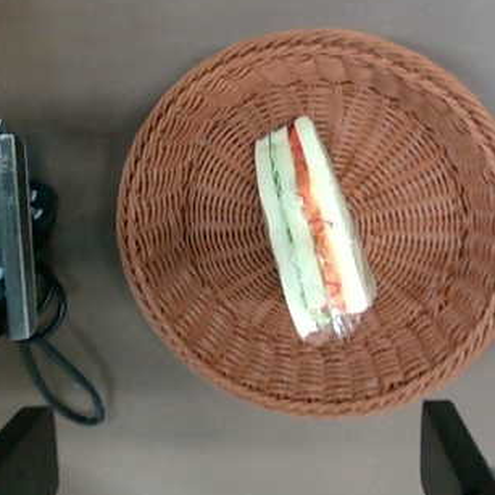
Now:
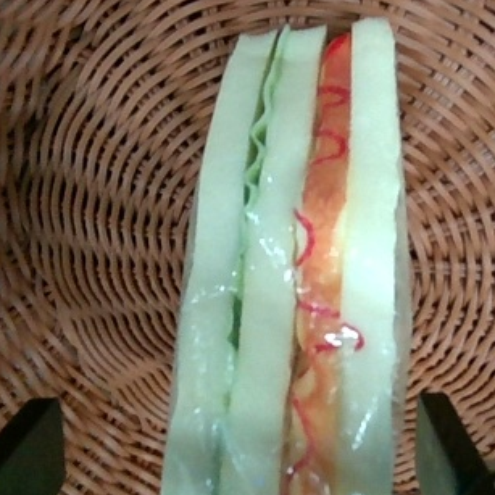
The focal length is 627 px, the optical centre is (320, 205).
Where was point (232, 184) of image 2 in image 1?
[272, 193]
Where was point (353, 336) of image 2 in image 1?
[328, 223]
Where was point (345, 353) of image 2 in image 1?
[327, 229]
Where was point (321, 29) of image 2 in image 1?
[284, 128]
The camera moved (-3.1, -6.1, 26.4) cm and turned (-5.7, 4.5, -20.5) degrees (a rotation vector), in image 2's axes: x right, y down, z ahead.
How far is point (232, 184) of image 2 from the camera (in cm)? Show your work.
In image 1: (272, 193)
Lens distortion: small
Without the rotation = (272, 193) rotated by (5.7, -4.5, 20.5) degrees = (241, 106)
Shift in y = 106 − 184 = -78 px
Pixels from centre = 106 − 205 = -99 px
Depth = (focal length × move down − pixels from centre × move ahead) ÷ shift = (627 × (-6.1) − (-99) × 26.4) ÷ (-78) = (-3824.7 − (-2613.6)) ÷ (-78) = -1211.1 ÷ (-78) = 15.5 cm
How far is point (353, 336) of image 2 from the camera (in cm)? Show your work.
In image 1: (328, 223)
Lens distortion: small
Without the rotation = (328, 223) rotated by (5.7, -4.5, 20.5) degrees = (284, 155)
Shift in y = 155 − 336 = -181 px
Pixels from centre = 155 − 205 = -50 px
Depth = (focal length × move down − pixels from centre × move ahead) ÷ shift = (627 × (-6.1) − (-50) × 26.4) ÷ (-181) = (-3824.7 − (-1320)) ÷ (-181) = -2504.7 ÷ (-181) = 13.8 cm
